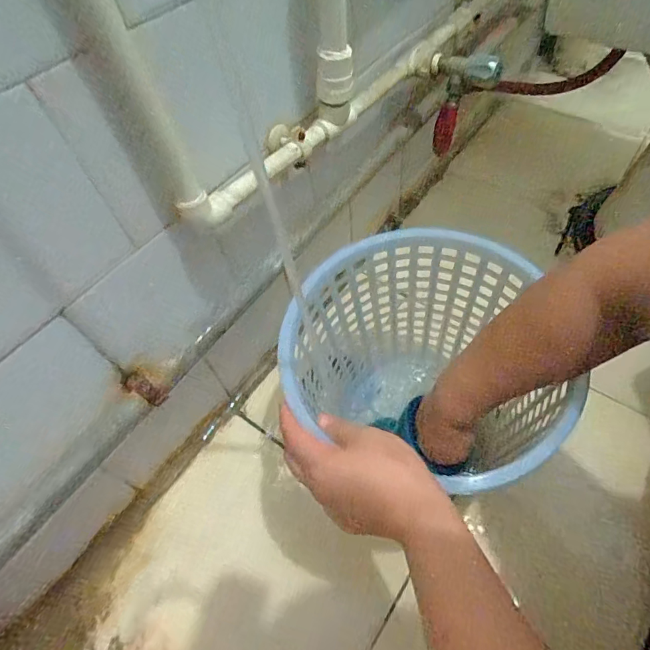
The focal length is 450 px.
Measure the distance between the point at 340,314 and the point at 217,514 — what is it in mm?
294

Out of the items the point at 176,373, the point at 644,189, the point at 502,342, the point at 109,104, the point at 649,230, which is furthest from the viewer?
the point at 644,189

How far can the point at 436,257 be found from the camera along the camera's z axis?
48.4cm

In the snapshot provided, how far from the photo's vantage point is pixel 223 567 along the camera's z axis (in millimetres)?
545

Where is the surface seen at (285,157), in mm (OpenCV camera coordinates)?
(-39, -168, 437)

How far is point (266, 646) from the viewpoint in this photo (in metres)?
0.508

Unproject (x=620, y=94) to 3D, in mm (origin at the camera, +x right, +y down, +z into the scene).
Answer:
(642, -503, 896)

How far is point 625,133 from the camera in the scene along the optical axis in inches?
37.49

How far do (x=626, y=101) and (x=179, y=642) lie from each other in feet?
4.033

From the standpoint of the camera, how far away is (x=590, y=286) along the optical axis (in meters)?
0.307

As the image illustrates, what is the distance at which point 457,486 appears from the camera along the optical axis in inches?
13.27

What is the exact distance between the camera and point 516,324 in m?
0.351

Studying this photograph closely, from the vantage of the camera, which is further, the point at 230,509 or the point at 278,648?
the point at 230,509

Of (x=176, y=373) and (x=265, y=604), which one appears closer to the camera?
(x=176, y=373)

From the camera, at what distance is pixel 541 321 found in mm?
339

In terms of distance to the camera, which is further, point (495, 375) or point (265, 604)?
point (265, 604)

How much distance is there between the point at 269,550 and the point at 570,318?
1.408 feet

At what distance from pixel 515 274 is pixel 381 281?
147mm

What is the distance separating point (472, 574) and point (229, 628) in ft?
1.177

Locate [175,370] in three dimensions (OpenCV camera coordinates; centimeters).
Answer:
(-14.4, 4.2, 44.7)

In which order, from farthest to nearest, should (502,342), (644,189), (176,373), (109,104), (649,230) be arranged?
(644,189) > (176,373) > (502,342) > (109,104) > (649,230)

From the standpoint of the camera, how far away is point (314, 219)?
0.523 metres

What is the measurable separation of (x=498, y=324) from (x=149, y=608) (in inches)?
19.07
